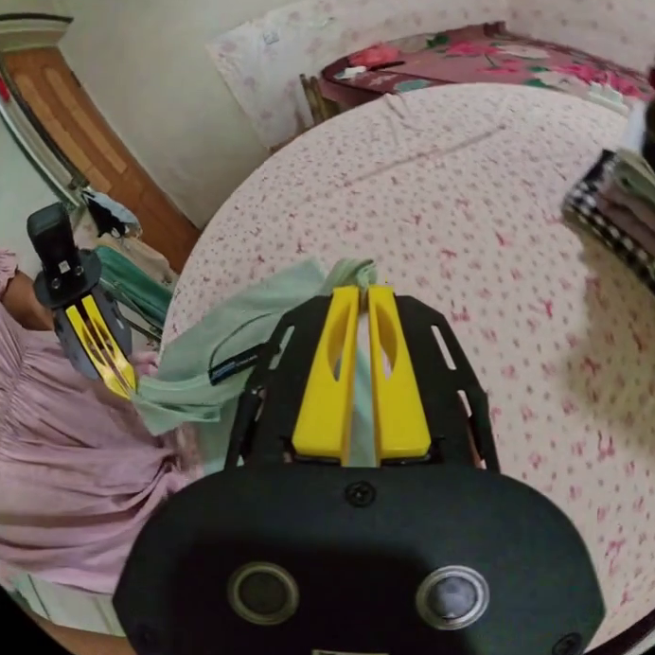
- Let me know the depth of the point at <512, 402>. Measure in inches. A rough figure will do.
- 9 in.
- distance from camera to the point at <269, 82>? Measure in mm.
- Its depth is about 1265 mm.
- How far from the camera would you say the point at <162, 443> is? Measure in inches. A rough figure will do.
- It's 14 in away.
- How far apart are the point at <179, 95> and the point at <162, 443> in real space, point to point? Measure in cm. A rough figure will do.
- Best guess: 200 cm.
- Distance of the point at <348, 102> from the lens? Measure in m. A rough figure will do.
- Roughly 1.21 m.
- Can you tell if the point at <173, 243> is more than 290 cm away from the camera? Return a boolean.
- false
